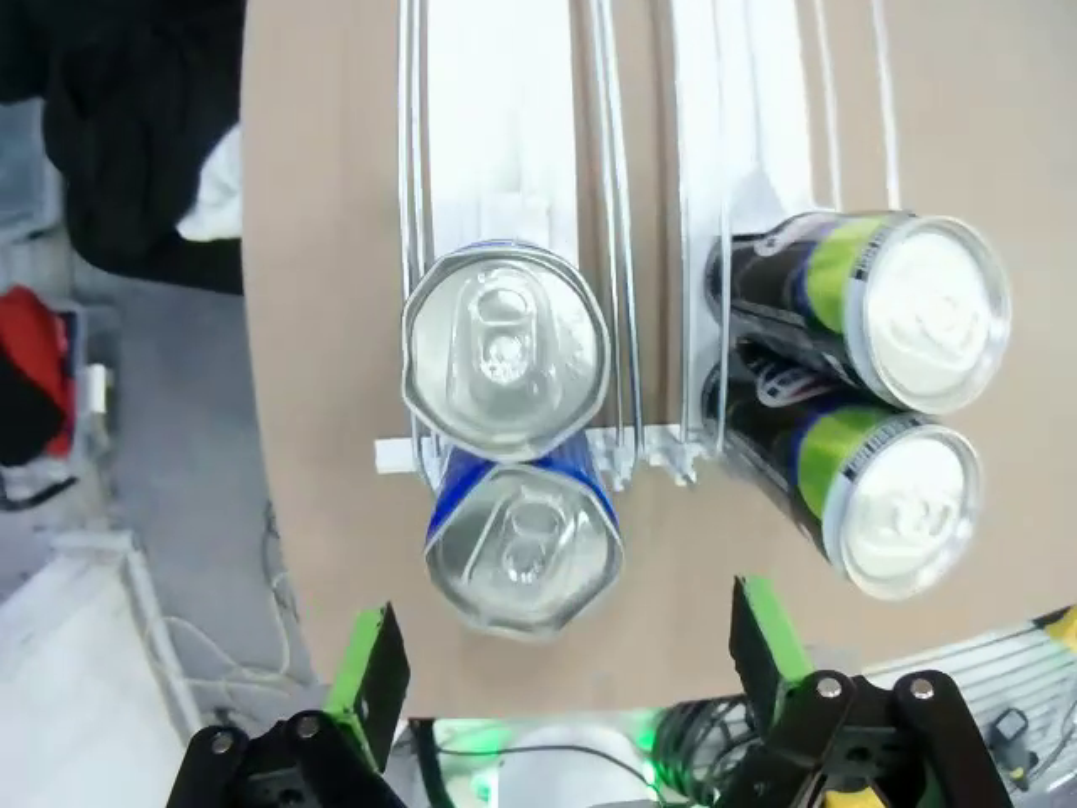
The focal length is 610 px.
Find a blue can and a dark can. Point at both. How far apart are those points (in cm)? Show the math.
Blue can: pixel (525, 547), depth ≈ 15.6 cm
Dark can: pixel (877, 480), depth ≈ 15.3 cm
Difference across the image ≈ 9.9 cm
Depth difference = 15.6 - 15.3 = 0.3 cm
Straight-line distance = √(difference across the image² + depth difference²) = √(9.9² + 0.3²) = 9.9 cm
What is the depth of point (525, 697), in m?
0.341
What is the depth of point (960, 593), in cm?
34.8
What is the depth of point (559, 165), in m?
0.258
